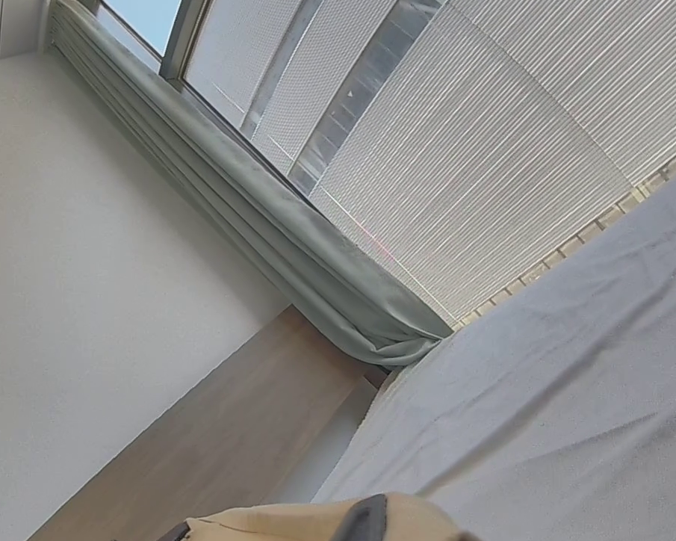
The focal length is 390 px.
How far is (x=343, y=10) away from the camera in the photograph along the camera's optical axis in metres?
1.147

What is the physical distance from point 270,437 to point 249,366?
25.0cm

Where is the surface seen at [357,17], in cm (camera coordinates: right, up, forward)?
(4.3, 81.2, 113.0)

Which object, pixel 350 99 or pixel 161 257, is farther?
pixel 161 257

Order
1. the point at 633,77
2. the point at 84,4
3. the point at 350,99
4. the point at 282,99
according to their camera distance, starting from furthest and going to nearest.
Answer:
the point at 84,4
the point at 282,99
the point at 350,99
the point at 633,77

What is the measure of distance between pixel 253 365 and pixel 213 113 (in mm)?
1047

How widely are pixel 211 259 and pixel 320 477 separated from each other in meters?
0.914

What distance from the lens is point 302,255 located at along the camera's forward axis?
4.618ft

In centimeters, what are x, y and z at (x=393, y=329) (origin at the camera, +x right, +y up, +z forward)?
(19.7, -21.2, 136.8)

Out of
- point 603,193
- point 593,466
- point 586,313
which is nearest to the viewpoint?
point 593,466

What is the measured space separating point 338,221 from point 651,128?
109.1 cm

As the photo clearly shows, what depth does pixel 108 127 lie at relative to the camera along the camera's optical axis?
5.645ft

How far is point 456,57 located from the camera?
1031 millimetres

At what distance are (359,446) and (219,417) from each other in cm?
43.7

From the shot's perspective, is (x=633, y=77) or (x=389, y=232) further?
(x=389, y=232)

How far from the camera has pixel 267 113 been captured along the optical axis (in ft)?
4.854

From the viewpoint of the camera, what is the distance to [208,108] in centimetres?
158.3

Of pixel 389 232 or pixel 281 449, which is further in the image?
pixel 389 232

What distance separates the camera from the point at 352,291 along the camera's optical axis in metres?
1.372

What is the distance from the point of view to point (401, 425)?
943 millimetres

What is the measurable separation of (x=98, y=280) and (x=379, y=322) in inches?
39.65

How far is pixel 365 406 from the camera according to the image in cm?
141.2

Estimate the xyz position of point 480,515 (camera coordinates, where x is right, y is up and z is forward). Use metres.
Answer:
(0.180, -0.320, 0.425)
